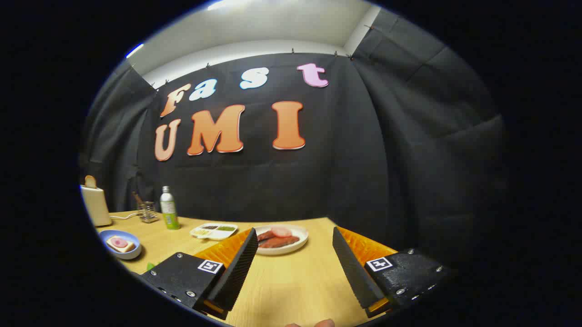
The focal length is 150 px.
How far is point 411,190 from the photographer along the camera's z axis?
1.823 ft

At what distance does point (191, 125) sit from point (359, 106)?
1.056 meters

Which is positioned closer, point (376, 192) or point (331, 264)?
point (331, 264)

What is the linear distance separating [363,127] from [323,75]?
0.515 metres

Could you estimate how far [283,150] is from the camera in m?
0.754

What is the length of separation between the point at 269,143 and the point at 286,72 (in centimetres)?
60.3

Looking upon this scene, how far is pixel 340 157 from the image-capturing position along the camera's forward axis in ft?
2.493

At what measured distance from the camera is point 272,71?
2.647ft

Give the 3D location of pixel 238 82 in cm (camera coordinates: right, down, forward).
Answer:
(-38.3, -67.3, 79.4)

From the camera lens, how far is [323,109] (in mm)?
777

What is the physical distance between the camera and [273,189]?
2.422 ft

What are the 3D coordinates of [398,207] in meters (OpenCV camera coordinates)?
(0.549, 0.231, 0.630)

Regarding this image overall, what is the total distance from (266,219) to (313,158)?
438 millimetres

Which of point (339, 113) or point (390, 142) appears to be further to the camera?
point (339, 113)

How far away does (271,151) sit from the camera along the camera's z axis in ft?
2.468

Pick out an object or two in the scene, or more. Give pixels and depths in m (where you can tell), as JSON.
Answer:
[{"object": "small green fragment", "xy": [150, 265]}, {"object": "wooden table", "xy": [291, 286]}, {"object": "round white plate", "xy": [298, 245], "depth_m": 0.344}, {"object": "white compartment tray", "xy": [213, 231], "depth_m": 0.432}, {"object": "wire holder", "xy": [147, 211]}, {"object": "green label", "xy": [168, 207]}]

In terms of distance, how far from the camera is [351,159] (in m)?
0.744

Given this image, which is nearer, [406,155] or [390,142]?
[406,155]
